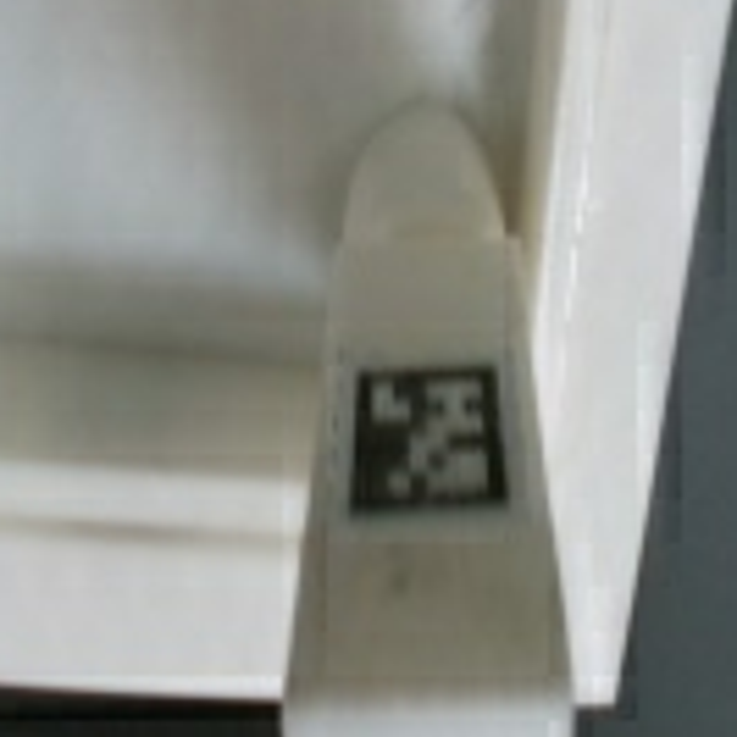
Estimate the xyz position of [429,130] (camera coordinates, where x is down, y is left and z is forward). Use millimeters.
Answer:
(-26, -12, 166)

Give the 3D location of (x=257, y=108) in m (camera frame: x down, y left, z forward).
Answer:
(-0.028, 0.021, 0.173)

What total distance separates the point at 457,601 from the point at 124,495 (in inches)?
3.42

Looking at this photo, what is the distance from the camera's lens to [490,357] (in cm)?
12.5

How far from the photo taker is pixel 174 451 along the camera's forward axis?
171 millimetres

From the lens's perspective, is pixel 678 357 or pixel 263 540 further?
pixel 678 357

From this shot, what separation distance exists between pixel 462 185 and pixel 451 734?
7.6 centimetres

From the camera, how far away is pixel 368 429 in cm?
11.8

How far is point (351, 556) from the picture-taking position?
0.105 m

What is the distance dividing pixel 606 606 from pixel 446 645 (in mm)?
88

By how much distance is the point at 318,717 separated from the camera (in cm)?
9.3

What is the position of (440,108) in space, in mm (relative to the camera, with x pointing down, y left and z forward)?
(-29, -14, 171)

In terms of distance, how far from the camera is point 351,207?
168mm

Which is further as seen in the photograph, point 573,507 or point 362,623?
point 573,507

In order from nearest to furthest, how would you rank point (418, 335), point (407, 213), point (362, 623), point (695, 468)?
point (362, 623)
point (418, 335)
point (407, 213)
point (695, 468)

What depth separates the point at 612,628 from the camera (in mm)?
176

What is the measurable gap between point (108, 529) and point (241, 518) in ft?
0.078

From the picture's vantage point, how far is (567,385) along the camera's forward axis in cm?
16.0

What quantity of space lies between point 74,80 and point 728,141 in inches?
5.11

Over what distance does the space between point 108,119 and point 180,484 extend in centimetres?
4.2

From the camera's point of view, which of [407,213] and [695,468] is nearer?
[407,213]

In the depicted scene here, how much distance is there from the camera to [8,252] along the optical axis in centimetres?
18.2

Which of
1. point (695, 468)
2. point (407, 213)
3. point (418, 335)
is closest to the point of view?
point (418, 335)
